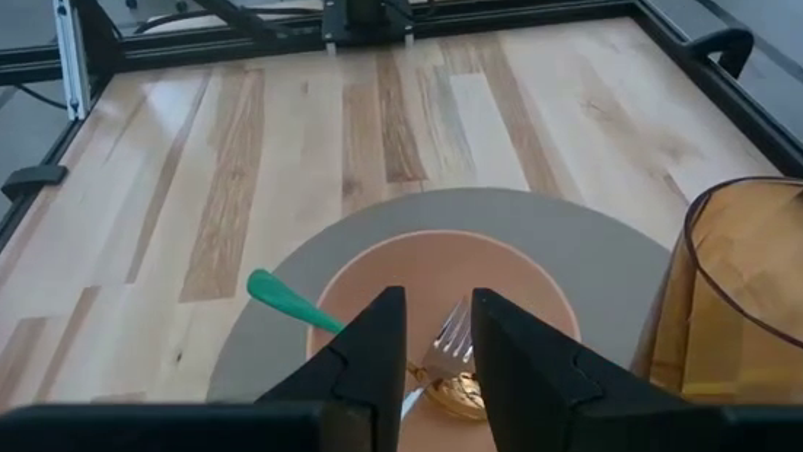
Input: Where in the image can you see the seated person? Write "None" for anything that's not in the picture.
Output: None
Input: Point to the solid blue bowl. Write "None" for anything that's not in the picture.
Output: None
